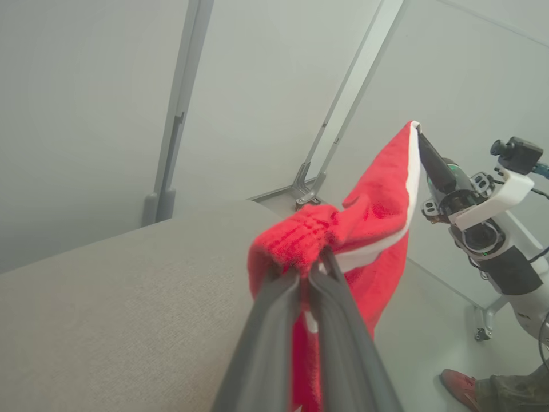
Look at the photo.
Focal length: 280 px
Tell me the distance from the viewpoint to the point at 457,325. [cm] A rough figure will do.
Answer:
112 centimeters.
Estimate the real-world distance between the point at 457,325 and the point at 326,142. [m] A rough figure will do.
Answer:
It's about 1.13 meters.
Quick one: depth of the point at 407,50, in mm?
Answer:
About 1222 millimeters.
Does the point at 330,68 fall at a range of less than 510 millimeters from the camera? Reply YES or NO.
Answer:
NO
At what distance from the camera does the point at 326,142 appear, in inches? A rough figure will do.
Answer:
63 inches, roughly.
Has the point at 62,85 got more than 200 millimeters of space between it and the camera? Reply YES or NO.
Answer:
YES
